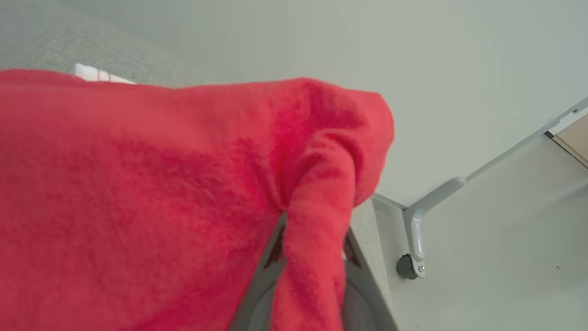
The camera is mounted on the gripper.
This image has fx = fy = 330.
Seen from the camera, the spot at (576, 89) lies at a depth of 0.607 meters.
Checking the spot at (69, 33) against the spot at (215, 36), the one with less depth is the spot at (69, 33).
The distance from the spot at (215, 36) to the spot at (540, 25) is 0.528 meters.
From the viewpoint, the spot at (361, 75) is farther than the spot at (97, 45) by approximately 0.354 meters.
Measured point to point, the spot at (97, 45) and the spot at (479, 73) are 0.596 meters apart.
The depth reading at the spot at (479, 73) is 0.598 meters.
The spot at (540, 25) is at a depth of 0.532 meters.
